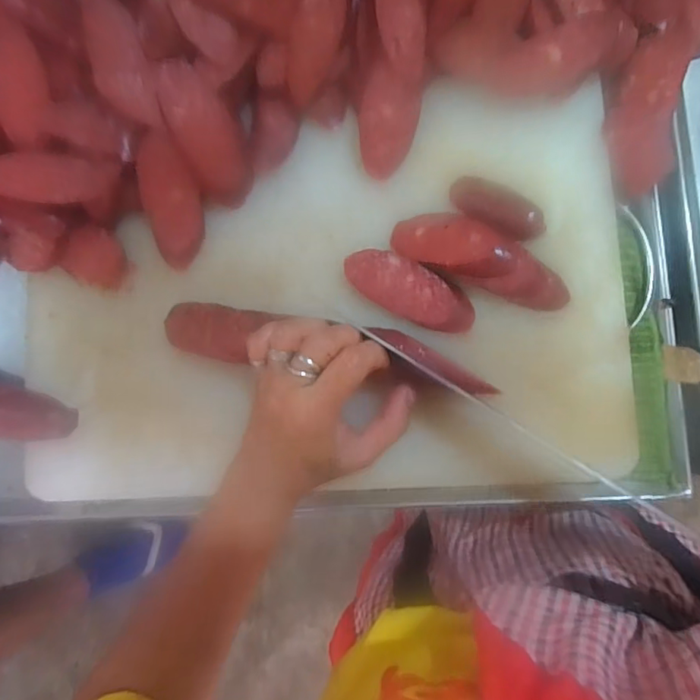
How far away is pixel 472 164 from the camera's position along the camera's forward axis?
14.20 inches

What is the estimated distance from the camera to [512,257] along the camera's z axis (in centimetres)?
33.6

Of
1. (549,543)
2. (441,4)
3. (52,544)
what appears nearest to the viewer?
(441,4)

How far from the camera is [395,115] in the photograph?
0.363 meters

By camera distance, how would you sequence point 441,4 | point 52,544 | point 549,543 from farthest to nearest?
point 52,544, point 549,543, point 441,4

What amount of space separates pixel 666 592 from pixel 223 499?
0.280 meters

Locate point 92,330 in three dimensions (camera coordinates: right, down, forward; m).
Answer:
(-0.198, -0.016, 0.417)

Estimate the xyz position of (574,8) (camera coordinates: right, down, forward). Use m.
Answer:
(0.149, -0.227, 0.330)

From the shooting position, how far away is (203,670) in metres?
0.316

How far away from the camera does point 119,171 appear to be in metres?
0.379

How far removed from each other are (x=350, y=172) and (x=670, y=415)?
0.283m

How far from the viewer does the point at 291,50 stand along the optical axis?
1.158ft

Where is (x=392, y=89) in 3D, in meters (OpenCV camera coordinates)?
(0.031, -0.183, 0.357)

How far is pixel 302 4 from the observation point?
0.340m

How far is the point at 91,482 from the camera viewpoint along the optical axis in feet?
1.345

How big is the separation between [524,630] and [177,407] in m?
0.274

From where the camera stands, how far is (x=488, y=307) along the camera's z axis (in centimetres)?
36.2

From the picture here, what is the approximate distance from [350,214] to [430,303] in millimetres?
92

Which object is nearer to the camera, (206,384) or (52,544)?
(206,384)

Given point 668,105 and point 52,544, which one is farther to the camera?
point 52,544

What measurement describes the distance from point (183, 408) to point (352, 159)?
0.733ft

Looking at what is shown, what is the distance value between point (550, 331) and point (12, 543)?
1.403m

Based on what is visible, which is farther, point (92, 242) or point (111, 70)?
point (92, 242)
